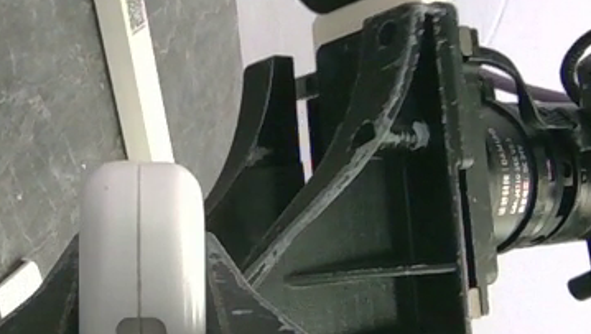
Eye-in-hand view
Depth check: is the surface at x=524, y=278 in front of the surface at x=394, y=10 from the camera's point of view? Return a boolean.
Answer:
false
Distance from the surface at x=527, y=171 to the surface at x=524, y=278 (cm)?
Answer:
61.9
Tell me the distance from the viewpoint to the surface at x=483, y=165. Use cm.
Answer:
23.1
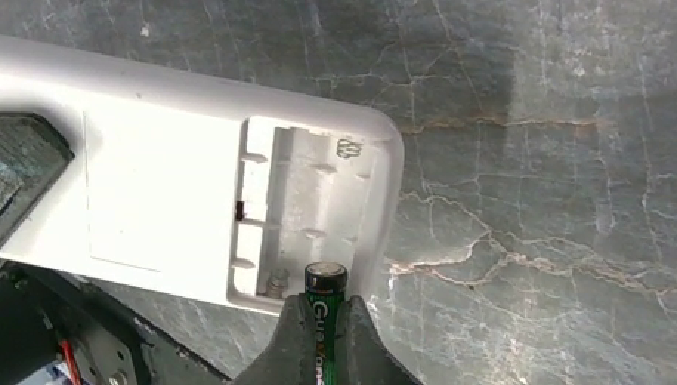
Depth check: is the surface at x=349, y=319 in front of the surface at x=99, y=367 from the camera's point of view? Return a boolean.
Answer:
true
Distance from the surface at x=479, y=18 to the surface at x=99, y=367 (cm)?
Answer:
32.9
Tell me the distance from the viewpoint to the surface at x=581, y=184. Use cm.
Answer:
15.0
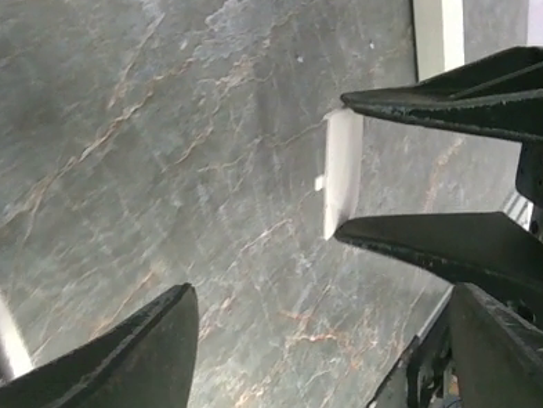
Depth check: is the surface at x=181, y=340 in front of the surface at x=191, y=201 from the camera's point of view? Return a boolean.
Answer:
true
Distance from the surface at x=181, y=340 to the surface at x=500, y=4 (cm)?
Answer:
49.5
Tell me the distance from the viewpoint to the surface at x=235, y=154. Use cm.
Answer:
23.1
